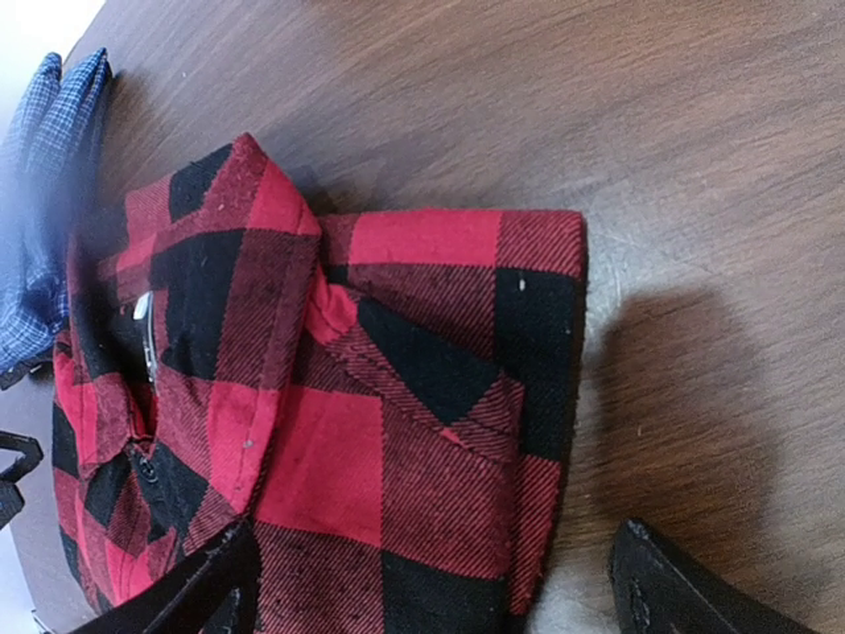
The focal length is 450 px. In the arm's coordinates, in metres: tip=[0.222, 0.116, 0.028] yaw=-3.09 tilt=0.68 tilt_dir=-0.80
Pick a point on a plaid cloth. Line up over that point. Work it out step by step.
Plaid cloth: pixel (367, 402)
Spot straight below the gripper: (436, 554)
Gap right in the image: about -0.015 m
Gap up in the image: about 0.036 m
Image right, in the arm's axes = (cos(yaw), sin(yaw)) = (cos(-3.09), sin(-3.09)) = (-0.999, -0.052)
Image up, in the arm's axes = (-sin(yaw), cos(yaw)) = (0.052, -0.999)
Move = gap right * image right + gap up * image up = -0.015 * (-0.999, -0.052) + 0.036 * (0.052, -0.999) = (0.017, -0.035) m
Goal = tip + move = (0.222, 0.116) + (0.017, -0.035) = (0.239, 0.081) m
Length of the move = sqrt(0.017^2 + (-0.035)^2) = 0.039 m
Already lined up (within 0.02 m)? 0.039 >= 0.02, so no
